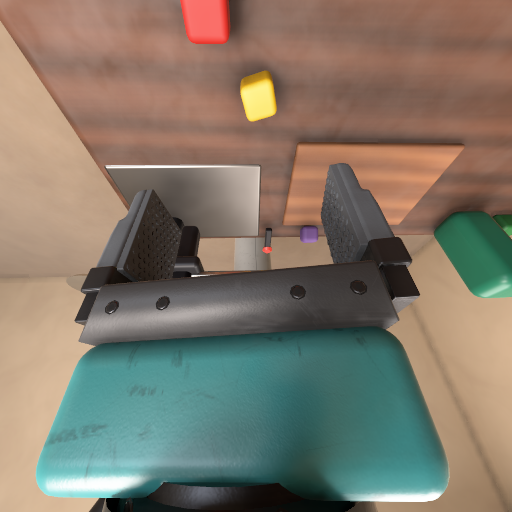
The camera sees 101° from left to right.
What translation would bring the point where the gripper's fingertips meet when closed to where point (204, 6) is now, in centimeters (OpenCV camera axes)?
(-3.0, -14.8, 2.4)

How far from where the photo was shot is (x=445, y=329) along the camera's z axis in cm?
163.7

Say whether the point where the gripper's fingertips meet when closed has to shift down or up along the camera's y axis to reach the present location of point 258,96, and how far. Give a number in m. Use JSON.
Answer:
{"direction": "up", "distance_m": 0.119}

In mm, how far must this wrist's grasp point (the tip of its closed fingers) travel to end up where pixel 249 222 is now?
260

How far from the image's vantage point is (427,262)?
1792 mm

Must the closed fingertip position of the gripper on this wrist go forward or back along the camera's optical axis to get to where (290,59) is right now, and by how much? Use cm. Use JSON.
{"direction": "forward", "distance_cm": 7.5}

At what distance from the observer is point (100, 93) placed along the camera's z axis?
22.0 cm

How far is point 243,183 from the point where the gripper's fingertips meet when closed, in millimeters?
203

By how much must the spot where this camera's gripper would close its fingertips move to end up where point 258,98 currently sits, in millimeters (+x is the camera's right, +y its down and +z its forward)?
(10, -119, 73)

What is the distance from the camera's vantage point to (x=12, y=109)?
0.90 metres

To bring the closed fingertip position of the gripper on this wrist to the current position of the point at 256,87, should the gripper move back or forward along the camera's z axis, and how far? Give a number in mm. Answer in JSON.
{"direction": "forward", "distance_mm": 67}

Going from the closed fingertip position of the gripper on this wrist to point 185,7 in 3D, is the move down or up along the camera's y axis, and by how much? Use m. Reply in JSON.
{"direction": "up", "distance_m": 0.148}

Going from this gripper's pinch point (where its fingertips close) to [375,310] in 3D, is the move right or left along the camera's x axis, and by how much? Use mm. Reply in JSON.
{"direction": "right", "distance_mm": 40}

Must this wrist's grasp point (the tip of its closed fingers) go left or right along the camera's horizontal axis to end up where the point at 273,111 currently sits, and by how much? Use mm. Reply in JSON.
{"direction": "right", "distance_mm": 25}

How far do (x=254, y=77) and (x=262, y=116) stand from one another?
3.2 cm

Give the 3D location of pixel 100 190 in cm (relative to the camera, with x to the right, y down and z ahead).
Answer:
(-93.0, -39.2, 125.4)

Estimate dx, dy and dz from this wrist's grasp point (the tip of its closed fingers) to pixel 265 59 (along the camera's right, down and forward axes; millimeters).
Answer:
(16, -157, 74)

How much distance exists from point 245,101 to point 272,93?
0.087 feet

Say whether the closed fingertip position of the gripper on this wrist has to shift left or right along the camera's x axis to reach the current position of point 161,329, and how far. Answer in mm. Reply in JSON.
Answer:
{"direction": "left", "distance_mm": 21}

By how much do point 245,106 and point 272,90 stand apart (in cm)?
2.9
